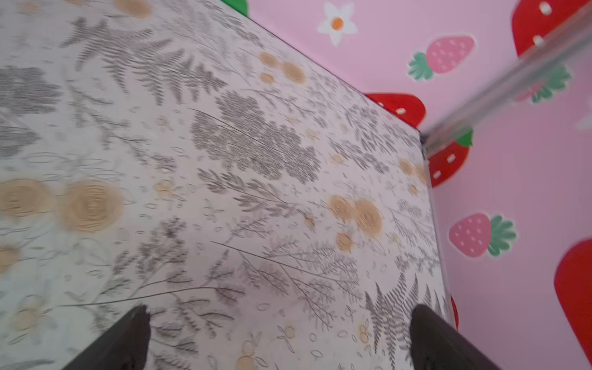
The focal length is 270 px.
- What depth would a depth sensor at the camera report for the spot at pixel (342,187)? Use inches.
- 13.3 inches
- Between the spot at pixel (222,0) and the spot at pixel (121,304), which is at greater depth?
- the spot at pixel (222,0)
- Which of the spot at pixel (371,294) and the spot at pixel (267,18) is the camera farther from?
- the spot at pixel (267,18)
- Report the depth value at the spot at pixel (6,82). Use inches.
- 7.6 inches
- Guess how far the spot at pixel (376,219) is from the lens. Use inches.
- 13.5 inches
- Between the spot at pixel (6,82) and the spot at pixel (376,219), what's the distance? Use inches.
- 14.9 inches
